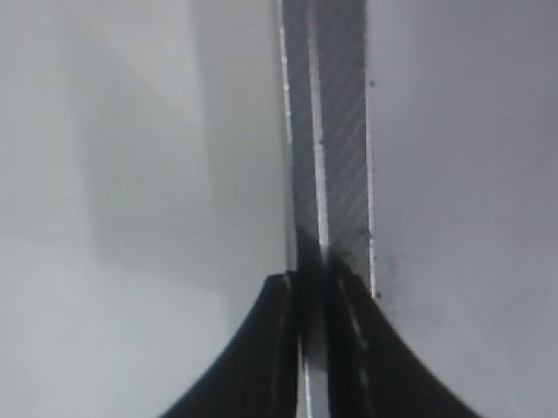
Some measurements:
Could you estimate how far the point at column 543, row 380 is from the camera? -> 16.0 centimeters
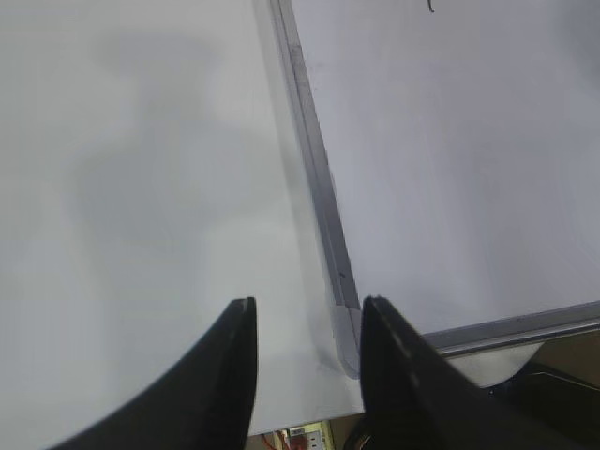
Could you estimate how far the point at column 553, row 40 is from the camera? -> 38.9 centimeters
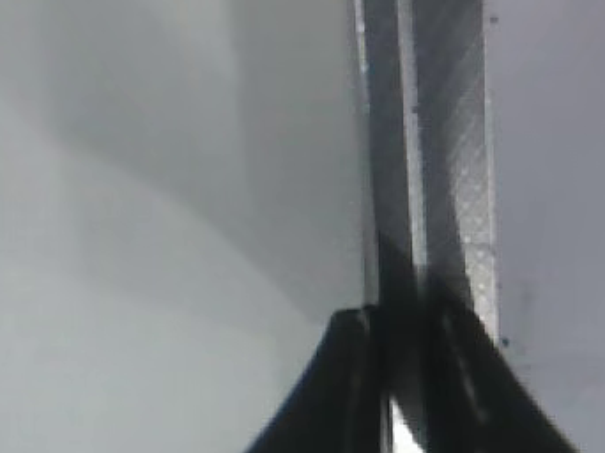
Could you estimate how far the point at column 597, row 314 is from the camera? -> 14.3 centimeters
